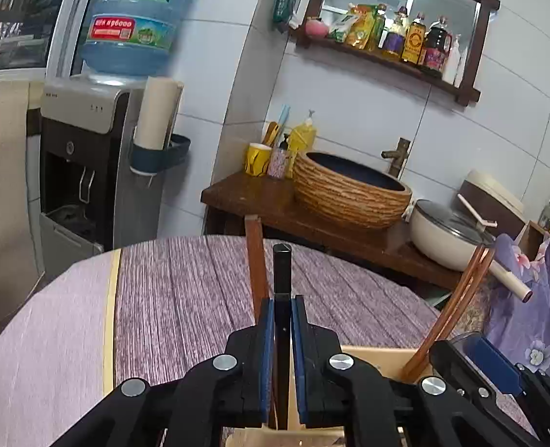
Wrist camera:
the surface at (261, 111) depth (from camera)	1.089 m.
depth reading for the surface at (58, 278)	0.345 m.
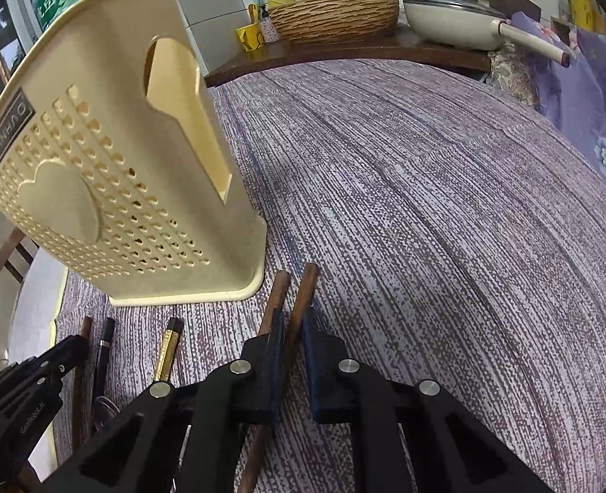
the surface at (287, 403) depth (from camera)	0.107 m.
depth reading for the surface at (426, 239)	0.143 m.
